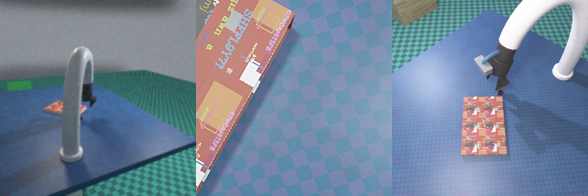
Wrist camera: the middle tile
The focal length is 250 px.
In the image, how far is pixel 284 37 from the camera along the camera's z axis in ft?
0.597

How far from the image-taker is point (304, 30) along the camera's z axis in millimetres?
186

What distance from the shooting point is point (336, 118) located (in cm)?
17.8

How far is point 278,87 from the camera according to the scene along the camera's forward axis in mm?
176

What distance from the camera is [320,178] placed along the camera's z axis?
6.64 inches

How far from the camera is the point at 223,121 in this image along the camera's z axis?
5.84 inches

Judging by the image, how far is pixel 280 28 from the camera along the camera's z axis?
0.537 ft
